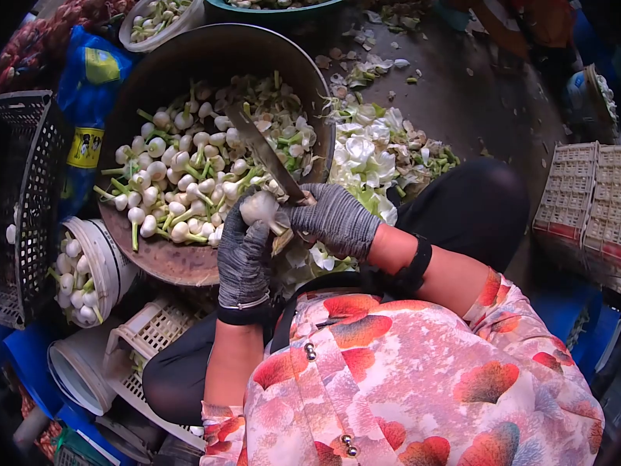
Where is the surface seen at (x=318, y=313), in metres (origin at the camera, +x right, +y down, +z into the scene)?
(0.010, 0.103, 0.294)

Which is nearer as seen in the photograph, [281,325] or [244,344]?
[244,344]

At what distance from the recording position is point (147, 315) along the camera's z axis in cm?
52.5

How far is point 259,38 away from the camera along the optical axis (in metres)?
0.430

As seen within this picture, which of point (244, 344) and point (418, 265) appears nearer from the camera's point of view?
point (418, 265)

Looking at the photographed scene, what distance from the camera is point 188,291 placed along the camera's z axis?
0.695 m

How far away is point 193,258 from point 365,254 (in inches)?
18.70

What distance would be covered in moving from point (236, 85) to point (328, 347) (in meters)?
0.714

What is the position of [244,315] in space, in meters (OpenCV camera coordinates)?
(-0.084, 0.105, 0.283)

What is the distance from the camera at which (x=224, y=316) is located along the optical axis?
0.281 m

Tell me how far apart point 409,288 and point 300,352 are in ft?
0.486

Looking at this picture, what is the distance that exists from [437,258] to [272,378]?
0.224m

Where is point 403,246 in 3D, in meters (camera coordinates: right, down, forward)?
(0.105, 0.015, 0.254)

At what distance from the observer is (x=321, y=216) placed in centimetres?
26.2

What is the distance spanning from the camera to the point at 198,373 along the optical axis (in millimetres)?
305

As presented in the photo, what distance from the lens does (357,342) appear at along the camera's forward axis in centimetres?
20.0

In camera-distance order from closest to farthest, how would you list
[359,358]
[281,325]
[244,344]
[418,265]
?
[359,358], [418,265], [244,344], [281,325]

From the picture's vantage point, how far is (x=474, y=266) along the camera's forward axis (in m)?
0.244

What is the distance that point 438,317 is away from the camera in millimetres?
197

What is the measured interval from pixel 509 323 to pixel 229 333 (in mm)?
348

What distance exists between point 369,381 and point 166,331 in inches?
24.41

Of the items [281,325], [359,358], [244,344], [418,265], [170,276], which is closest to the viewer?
[359,358]
